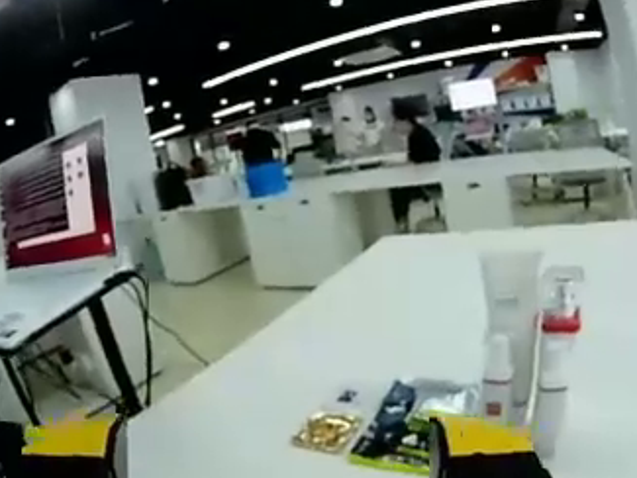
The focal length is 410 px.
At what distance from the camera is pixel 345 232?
314.0cm

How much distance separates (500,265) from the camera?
0.338m

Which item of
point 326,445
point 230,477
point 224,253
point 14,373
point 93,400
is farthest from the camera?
point 224,253

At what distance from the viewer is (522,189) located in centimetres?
426.2

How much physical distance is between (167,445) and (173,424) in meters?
0.046

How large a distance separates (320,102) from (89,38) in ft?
17.631

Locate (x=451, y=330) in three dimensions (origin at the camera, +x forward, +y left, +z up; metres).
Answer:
(0.610, -0.208, -0.139)

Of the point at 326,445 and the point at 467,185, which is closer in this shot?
the point at 326,445

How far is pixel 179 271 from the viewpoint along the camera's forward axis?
393.9 centimetres

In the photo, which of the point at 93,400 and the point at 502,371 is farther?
the point at 93,400

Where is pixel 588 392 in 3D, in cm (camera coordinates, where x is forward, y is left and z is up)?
(37.7, -31.4, -17.2)

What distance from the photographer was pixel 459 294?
733mm

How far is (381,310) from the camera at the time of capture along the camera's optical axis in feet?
2.415

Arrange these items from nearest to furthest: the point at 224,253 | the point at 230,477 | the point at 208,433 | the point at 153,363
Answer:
1. the point at 230,477
2. the point at 208,433
3. the point at 153,363
4. the point at 224,253

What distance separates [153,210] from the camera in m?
4.110

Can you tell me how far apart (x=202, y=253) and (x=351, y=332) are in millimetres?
3531

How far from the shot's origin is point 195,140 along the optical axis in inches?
209.31

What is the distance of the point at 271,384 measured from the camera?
1.805 ft

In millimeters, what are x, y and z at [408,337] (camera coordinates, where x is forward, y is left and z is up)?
(616, -140, -151)

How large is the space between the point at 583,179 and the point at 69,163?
3.675 meters

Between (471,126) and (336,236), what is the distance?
9.434 ft

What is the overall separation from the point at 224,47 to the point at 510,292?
5.555m
